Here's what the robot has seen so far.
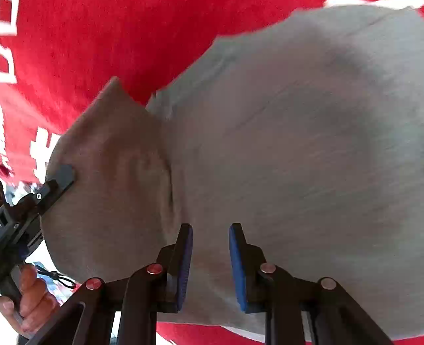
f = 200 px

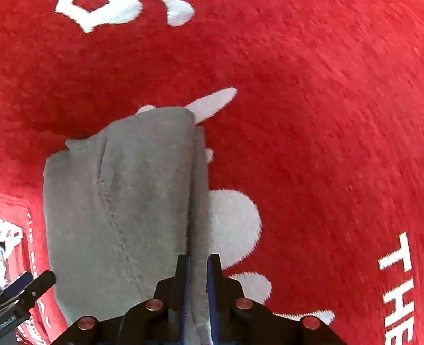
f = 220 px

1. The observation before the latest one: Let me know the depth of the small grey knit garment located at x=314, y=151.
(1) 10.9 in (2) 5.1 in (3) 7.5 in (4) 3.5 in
2
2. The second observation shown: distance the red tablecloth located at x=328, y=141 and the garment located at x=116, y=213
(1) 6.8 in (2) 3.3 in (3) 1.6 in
1
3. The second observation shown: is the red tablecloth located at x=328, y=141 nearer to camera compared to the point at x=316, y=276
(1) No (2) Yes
1
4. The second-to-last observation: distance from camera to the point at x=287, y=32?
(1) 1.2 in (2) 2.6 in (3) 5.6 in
3
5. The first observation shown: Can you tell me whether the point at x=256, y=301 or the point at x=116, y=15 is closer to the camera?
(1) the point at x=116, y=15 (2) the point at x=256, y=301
2
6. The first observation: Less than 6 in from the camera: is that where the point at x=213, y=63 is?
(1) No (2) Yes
1
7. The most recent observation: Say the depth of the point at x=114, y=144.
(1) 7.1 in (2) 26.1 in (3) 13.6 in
1
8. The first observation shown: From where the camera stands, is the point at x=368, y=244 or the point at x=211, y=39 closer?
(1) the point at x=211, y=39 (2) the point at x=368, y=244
2
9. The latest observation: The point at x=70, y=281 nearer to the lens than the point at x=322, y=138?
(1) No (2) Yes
1
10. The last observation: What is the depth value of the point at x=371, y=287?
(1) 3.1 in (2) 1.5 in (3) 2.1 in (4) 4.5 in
4
